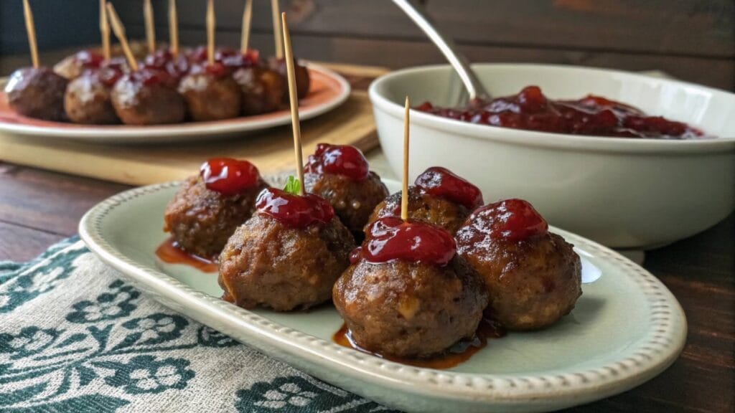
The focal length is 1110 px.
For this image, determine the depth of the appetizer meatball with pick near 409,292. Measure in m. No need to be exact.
about 0.27 meters
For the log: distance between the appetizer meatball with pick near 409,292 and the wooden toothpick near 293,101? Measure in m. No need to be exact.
about 0.07 meters
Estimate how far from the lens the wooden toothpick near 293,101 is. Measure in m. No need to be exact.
about 0.30 meters
